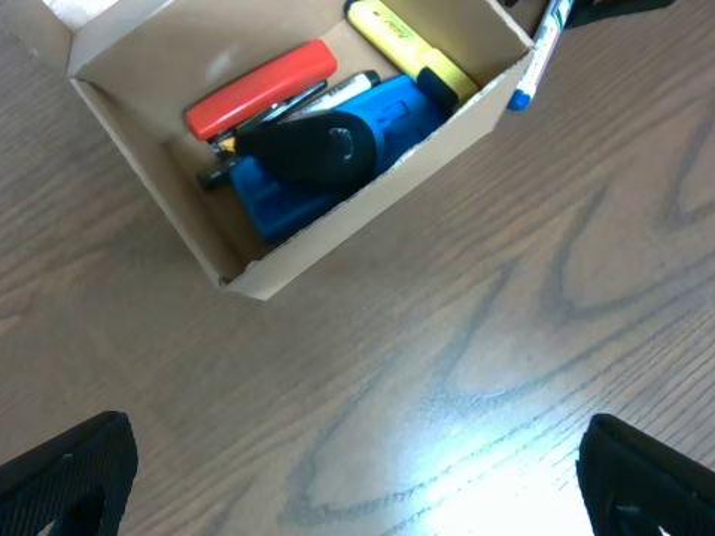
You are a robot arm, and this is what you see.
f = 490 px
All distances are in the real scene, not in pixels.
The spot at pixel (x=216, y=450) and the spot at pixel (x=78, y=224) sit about 18.3 centimetres from each other.
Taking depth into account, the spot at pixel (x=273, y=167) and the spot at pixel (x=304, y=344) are 11.5 centimetres apart.
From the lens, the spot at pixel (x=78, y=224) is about 33.5 centimetres away.
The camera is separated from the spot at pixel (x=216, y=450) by 31.0 centimetres.
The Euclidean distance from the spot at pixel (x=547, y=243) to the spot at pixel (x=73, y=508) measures 29.9 centimetres.
